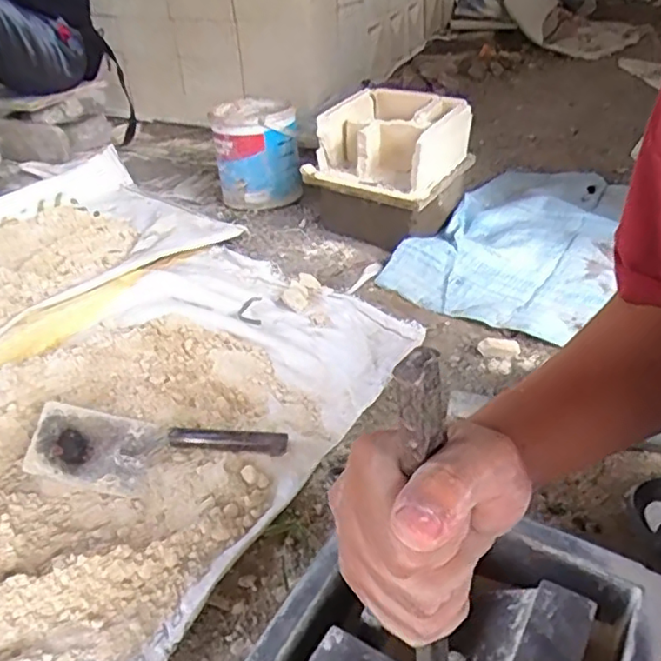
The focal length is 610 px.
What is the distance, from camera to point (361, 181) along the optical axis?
1112mm

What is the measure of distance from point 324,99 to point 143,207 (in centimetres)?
81.4

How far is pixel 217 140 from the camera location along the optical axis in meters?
1.276

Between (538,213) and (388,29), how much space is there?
141.4 centimetres

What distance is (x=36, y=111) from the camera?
1.526 metres

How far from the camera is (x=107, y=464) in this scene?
0.698 metres

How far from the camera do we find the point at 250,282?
104.1cm

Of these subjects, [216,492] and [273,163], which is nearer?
[216,492]

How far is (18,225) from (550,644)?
3.808 feet

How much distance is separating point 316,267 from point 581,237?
0.489 metres

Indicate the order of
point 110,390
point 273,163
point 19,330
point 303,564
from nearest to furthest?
point 303,564, point 110,390, point 19,330, point 273,163

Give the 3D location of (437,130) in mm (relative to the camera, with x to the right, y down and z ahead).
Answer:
(185, -344, 1052)

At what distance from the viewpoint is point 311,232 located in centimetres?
121.9

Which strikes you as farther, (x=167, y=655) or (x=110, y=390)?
(x=110, y=390)

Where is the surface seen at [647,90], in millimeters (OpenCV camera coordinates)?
(978, -742, 1885)

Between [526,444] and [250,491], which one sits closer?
[526,444]

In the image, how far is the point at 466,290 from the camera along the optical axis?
39.51 inches

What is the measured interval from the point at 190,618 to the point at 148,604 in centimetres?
5.0

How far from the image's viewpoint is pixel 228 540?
2.060 feet

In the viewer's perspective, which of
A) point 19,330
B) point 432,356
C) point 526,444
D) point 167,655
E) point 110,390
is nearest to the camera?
point 432,356

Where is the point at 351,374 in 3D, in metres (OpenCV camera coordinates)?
(0.030, 0.061, 0.855)

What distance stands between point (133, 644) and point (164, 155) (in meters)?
1.469

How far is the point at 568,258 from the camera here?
1.060m
